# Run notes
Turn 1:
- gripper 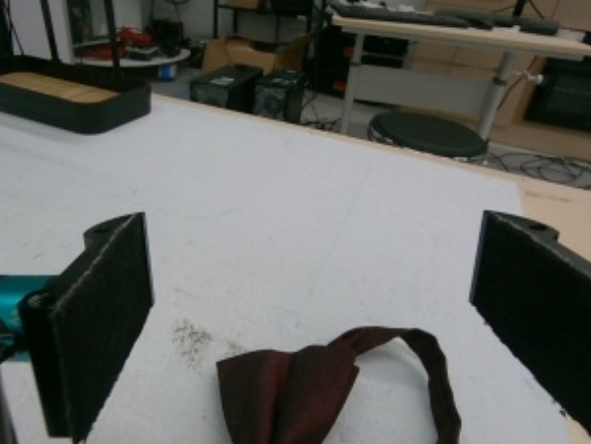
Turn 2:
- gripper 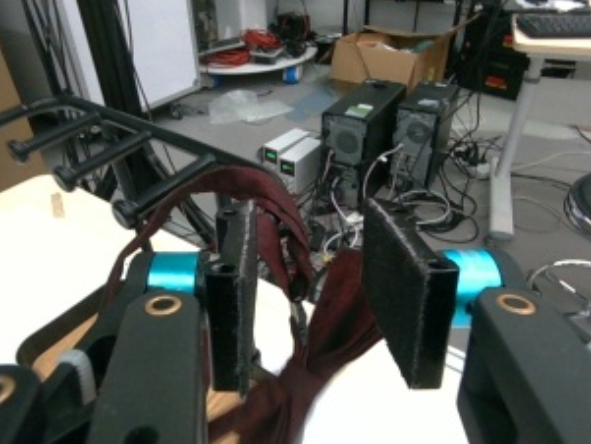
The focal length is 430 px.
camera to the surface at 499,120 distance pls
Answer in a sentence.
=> In this image, the depth of the surface at 499,120 is roughly 225.6 cm.
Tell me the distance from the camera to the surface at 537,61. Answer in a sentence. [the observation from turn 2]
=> The picture puts the surface at 537,61 at a depth of 139.3 cm.
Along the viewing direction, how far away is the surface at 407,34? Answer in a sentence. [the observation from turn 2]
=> From where the picture was taken, the surface at 407,34 is about 255.4 cm away.
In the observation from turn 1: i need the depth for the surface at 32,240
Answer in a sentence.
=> The distance between the lens and the surface at 32,240 is 24.3 cm.
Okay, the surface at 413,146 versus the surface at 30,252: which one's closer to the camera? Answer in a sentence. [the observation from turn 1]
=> When the surface at 413,146 and the surface at 30,252 are compared by distance to the camera, the closer is the surface at 30,252.
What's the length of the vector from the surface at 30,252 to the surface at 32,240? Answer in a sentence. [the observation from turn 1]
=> The 3D distance between the surface at 30,252 and the surface at 32,240 comes to 1.2 cm.
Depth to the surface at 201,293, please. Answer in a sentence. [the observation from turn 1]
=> The scene depth at the surface at 201,293 is 22.5 cm.
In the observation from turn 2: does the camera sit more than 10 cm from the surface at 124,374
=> no
